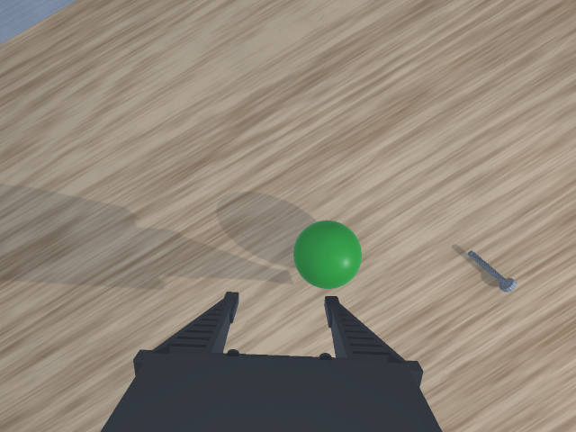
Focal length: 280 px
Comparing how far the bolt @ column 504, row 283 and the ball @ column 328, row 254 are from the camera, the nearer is the ball.
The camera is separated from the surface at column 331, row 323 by 14.6cm.
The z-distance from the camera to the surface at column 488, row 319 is 18.0cm.
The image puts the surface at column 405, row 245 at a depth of 18.4cm.
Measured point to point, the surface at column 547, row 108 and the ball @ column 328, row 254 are 18.6cm apart.
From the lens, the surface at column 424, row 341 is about 18.0cm away.
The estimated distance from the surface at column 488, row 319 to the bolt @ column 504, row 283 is 2.6cm.
